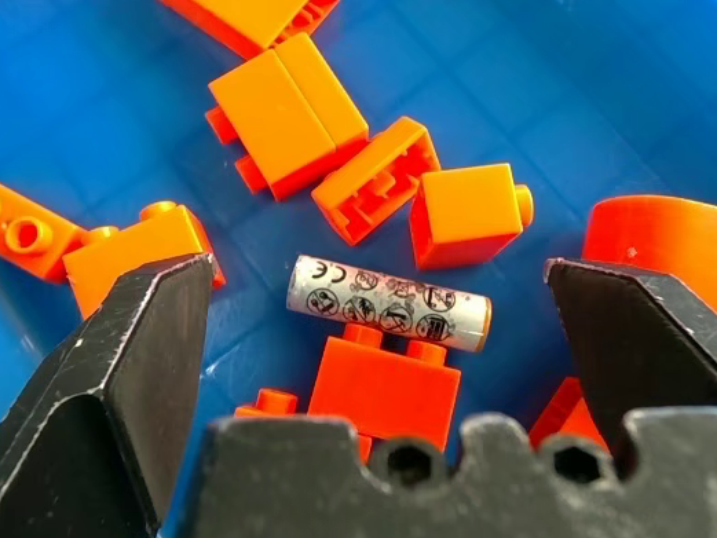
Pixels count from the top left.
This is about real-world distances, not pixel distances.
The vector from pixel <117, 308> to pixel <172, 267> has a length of 0.6 inches.
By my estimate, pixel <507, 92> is 6.2 inches from the camera.
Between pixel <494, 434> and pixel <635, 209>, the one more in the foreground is pixel <494, 434>.
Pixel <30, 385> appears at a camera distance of 2.4 inches.
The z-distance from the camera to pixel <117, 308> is 2.8 inches.
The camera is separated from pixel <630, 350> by 3.1 inches.
